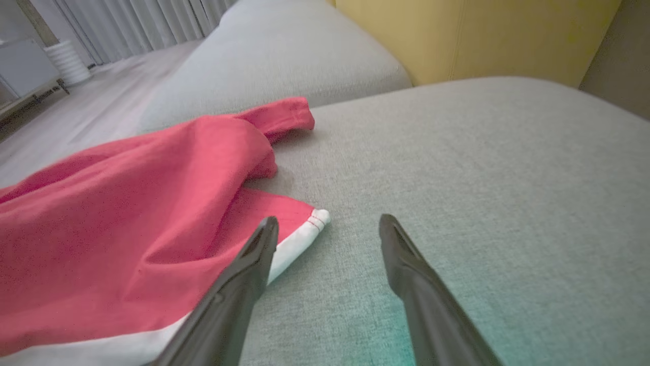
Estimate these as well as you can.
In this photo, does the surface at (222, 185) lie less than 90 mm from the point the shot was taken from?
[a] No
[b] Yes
[a]
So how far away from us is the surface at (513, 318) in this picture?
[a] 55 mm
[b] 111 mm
[b]
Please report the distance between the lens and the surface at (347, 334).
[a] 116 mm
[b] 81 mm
[a]
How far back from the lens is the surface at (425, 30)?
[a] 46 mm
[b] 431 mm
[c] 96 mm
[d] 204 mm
[b]
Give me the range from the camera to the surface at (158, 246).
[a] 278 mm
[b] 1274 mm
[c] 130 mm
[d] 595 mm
[c]
